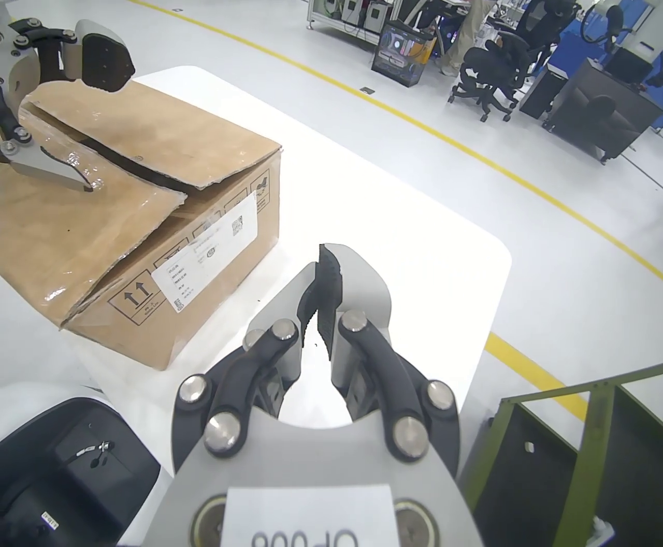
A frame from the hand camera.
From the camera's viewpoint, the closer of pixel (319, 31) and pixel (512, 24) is pixel (512, 24).
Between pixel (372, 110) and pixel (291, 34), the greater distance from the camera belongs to pixel (291, 34).
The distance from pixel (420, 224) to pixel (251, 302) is 34 centimeters.
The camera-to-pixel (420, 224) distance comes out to 47 centimeters.
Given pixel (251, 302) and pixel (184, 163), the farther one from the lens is pixel (251, 302).
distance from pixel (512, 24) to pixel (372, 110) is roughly 197 centimeters
